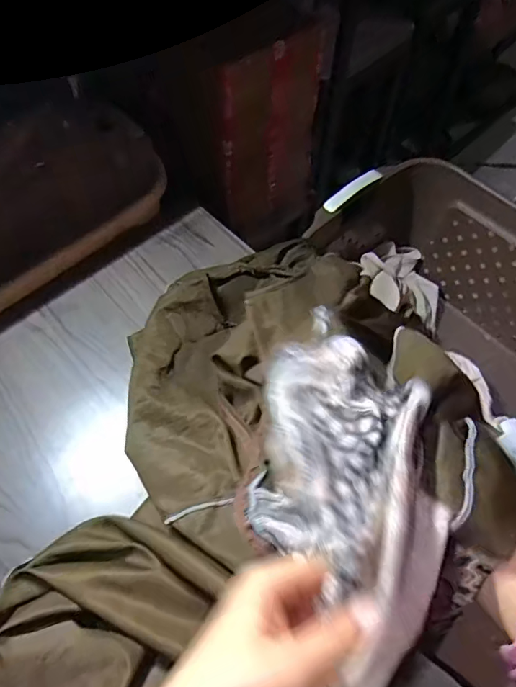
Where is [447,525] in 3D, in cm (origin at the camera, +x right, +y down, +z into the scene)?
(12.5, 12.0, 33.1)

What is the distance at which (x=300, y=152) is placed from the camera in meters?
0.953

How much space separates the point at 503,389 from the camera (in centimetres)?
100.9

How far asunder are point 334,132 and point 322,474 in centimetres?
91.4

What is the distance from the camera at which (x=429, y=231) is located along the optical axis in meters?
0.977

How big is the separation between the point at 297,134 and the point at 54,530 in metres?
0.741

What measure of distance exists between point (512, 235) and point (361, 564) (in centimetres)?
74.6

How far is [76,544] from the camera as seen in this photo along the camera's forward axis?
50.0cm

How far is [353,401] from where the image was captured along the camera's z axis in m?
0.412

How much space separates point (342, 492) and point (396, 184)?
2.506 feet

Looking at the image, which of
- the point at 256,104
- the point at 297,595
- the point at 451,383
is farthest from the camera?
the point at 256,104

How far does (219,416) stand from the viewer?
0.576m

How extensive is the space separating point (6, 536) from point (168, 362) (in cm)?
26.3

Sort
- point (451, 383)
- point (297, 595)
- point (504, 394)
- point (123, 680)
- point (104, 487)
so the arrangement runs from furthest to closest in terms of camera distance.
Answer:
1. point (504, 394)
2. point (104, 487)
3. point (123, 680)
4. point (451, 383)
5. point (297, 595)

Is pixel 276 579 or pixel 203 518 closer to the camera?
pixel 276 579

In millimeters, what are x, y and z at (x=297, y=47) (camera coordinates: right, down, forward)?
(59, -446, 753)

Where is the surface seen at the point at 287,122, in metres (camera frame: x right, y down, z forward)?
(0.051, -0.380, 0.859)

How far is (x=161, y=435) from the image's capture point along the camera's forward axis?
21.95 inches

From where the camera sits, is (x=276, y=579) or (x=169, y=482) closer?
(x=276, y=579)

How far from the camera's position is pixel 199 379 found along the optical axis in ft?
2.060

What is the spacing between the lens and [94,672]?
0.430 meters

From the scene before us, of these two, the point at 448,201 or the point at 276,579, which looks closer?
the point at 276,579

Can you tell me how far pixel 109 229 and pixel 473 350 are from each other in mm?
740
